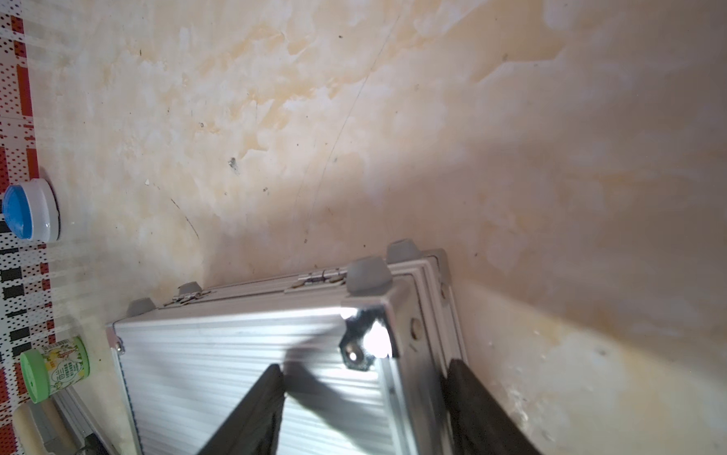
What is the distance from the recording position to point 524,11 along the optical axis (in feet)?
0.345

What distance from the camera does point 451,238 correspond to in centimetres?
12.5

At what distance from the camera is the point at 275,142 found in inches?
6.51

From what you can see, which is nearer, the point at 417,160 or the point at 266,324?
the point at 266,324

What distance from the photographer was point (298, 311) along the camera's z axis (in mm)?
92

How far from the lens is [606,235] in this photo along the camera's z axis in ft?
0.331

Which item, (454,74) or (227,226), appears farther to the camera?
(227,226)

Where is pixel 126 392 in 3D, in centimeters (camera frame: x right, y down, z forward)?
(-14.1, 9.2, 15.8)

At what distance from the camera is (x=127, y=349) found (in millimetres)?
151

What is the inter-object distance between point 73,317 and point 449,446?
0.542 m

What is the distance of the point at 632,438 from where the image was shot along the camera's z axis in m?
0.103

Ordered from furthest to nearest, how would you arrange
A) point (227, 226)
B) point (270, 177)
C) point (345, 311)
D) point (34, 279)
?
point (34, 279)
point (227, 226)
point (270, 177)
point (345, 311)

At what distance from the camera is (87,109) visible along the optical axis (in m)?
0.280

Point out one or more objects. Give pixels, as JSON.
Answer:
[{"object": "hinges", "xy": [316, 279]}]

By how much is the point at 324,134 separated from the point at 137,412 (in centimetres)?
18.4

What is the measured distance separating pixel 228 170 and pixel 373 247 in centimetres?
11.7

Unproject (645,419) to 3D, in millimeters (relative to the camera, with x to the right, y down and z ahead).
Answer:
(100, 64, 101)

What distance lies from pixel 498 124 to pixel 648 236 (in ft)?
0.201
